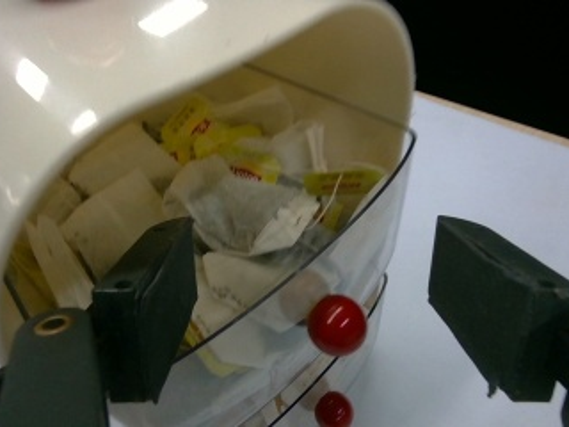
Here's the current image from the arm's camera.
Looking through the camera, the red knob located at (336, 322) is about 10.2cm away.
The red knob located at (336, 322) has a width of 1.6cm.
